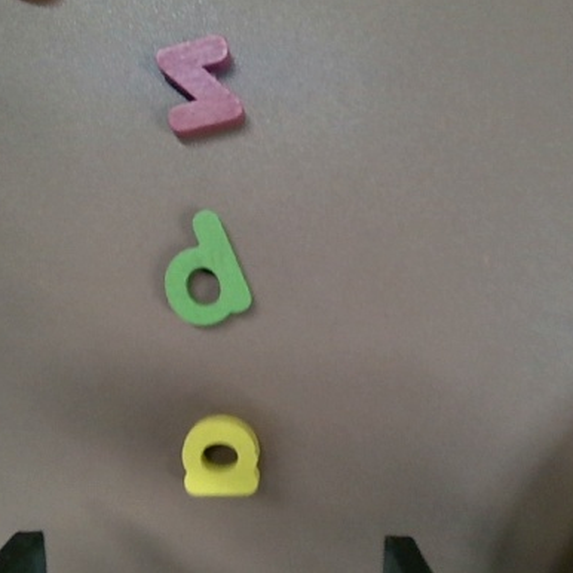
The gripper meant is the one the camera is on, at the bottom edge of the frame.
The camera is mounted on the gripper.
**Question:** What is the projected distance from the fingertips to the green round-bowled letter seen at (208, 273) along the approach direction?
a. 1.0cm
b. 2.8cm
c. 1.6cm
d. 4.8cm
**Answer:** b.

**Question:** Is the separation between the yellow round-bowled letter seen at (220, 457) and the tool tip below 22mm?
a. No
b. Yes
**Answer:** a.

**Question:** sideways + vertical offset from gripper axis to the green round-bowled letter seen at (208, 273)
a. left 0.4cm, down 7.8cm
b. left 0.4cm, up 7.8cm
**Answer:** b.

